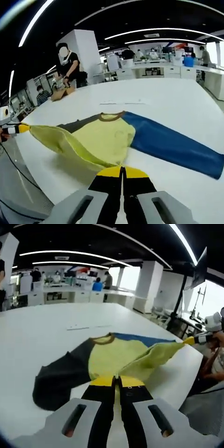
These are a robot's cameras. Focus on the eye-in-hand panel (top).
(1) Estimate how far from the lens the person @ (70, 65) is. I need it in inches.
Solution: 57 inches
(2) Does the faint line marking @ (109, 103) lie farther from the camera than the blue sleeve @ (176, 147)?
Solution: yes
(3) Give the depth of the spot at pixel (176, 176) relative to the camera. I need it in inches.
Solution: 6 inches
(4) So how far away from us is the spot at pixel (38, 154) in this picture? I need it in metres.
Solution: 0.37 metres
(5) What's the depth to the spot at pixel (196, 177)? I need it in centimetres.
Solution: 13 centimetres
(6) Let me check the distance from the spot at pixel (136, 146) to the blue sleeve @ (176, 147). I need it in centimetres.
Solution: 13 centimetres
